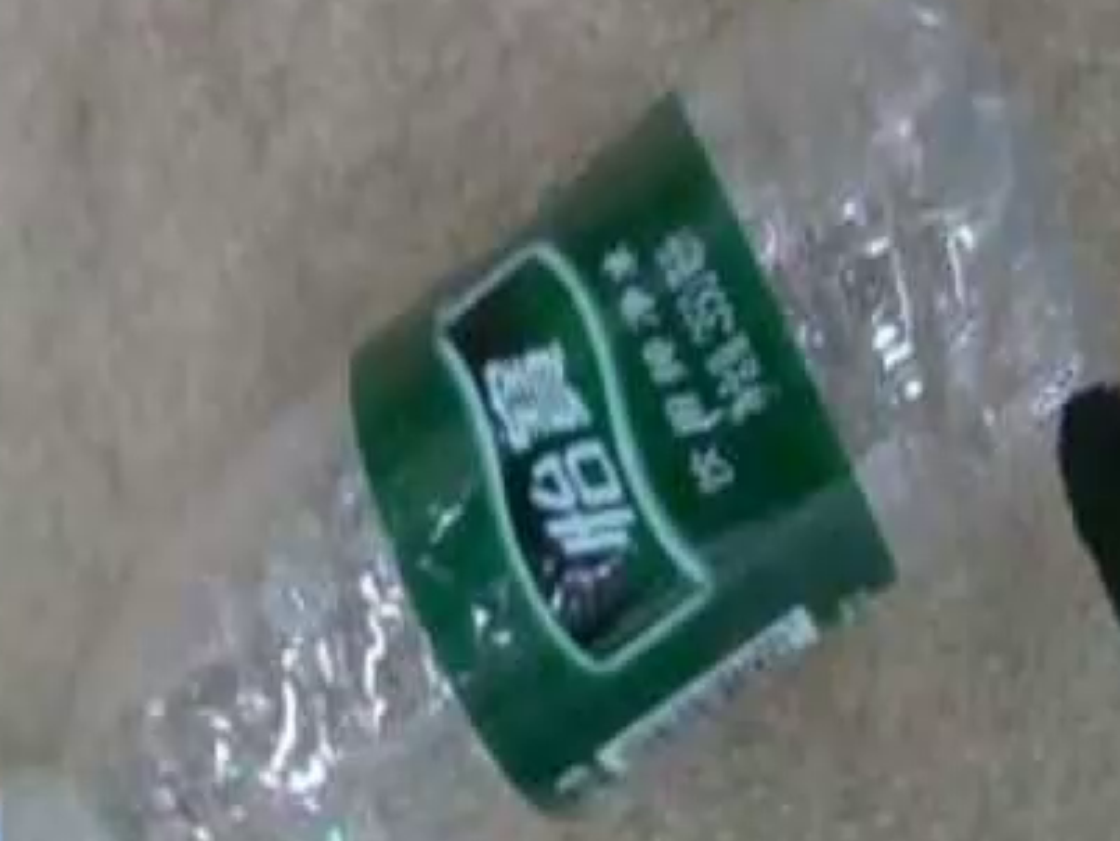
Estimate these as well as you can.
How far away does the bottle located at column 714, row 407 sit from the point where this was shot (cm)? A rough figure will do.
Roughly 17 cm.
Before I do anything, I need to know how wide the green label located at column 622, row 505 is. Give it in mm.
55 mm
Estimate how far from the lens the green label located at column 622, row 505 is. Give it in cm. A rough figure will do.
Around 17 cm.
